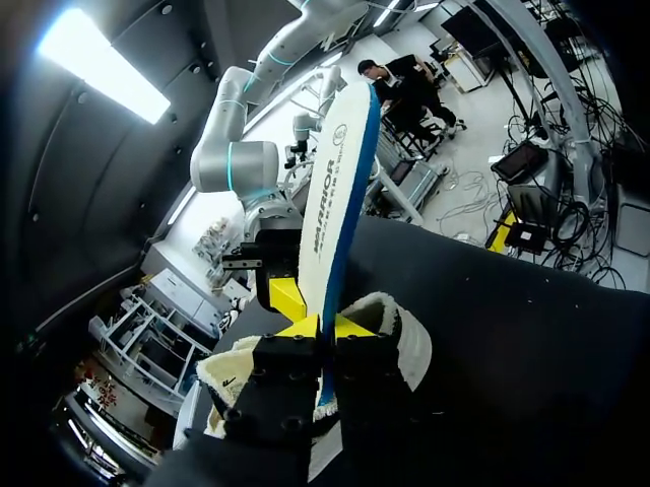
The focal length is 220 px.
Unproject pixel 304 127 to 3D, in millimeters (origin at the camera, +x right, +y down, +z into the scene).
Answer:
(-146, -713, 1243)

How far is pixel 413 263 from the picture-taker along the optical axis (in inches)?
8.48

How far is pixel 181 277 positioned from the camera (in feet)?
12.54

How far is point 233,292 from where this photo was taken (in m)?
3.56

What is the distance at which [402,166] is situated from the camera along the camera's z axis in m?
1.61

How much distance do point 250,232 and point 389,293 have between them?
0.21 metres

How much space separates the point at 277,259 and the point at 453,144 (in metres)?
2.38

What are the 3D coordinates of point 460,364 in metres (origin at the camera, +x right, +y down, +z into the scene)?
(0.089, 0.084, 0.104)

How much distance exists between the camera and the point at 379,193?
201.3 cm

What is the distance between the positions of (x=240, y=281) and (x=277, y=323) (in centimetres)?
434.2

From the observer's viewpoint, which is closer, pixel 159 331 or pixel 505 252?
pixel 505 252

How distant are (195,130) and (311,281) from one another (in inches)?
184.80

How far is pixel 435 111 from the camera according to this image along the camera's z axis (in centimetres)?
182.4

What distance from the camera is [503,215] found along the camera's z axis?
0.87m

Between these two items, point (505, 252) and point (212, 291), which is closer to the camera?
point (505, 252)

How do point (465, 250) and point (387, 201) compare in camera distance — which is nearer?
point (465, 250)

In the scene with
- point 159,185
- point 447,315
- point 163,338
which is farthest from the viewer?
point 159,185

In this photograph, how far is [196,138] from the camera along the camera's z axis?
11.526 feet

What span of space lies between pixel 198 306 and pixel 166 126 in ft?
11.36

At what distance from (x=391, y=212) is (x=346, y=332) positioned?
1807 mm

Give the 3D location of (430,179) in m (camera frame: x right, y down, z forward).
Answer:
(0.843, -0.486, 1.569)

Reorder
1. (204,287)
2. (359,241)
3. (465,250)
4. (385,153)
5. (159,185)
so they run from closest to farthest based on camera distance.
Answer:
(465,250) → (359,241) → (385,153) → (159,185) → (204,287)

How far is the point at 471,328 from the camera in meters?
0.12
